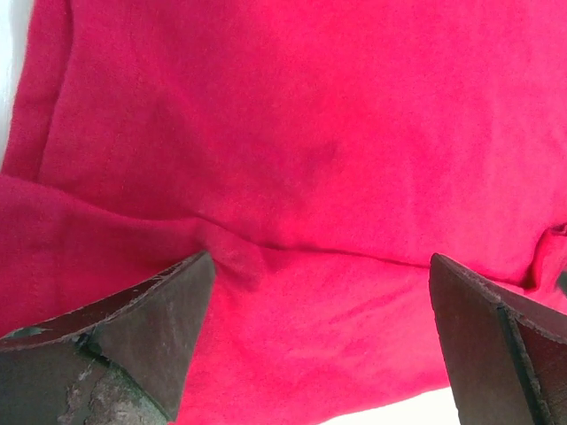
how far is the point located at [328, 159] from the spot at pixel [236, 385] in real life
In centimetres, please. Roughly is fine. 12
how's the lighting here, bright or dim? bright
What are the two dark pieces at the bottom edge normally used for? gripping and holding objects
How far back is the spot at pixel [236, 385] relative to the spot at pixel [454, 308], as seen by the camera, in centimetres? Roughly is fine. 7
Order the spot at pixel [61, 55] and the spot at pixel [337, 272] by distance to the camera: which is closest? spot at pixel [61, 55]
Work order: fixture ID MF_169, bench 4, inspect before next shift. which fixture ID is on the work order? MF_169
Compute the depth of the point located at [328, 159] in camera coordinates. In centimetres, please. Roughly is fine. 17
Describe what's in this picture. A gripper's two dark grey fingers are over a piece of bright red fabric with a fold running across it, lying on a white surface.
